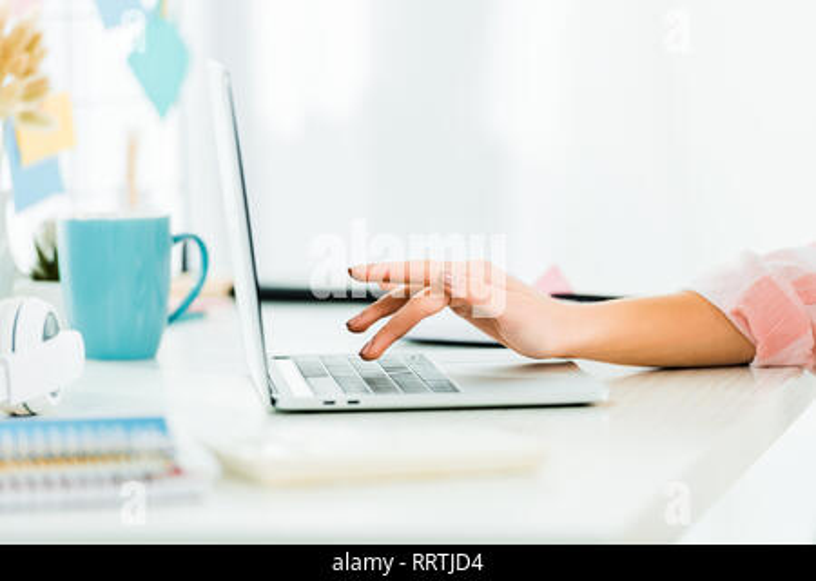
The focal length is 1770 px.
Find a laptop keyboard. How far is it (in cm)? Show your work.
Position in the image: (372, 376)
Endpoints: (300, 371), (457, 389)
Apparent span = √((457 - 300)² + (389 - 371)²) = 158 px
Actual span ≈ 10.5 cm
Distance from the camera = focal length × actual span / apparent span = 1770 × 10.5 / 158 = 117.6 cm
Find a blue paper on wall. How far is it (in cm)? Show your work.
Position in the image: (160, 62)
Endpoints: (156, 11), (164, 115)
Apparent span = √((164 - 156)² + (115 - 11)²) = 104 px
Actual span ≈ 10.6 cm
Distance from the camera = focal length × actual span / apparent span = 1770 × 10.6 / 104 = 180.4 cm
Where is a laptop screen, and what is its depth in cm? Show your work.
Position in the image: (240, 229)
Endpoints: (214, 62), (269, 400)
Apparent span = √((269 - 214)² + (400 - 62)²) = 342 px
Actual span ≈ 20.6 cm
Distance from the camera = focal length × actual span / apparent span = 1770 × 20.6 / 342 = 106.6 cm
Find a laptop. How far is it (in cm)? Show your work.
Position in the image: (350, 367)
Endpoints: (227, 229), (586, 403)
Apparent span = √((586 - 227)² + (403 - 229)²) = 399 px
Actual span ≈ 25.4 cm
Distance from the camera = focal length × actual span / apparent span = 1770 × 25.4 / 399 = 112.7 cm
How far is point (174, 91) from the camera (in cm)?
182.9
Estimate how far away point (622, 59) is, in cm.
174.8
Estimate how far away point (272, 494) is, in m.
0.916
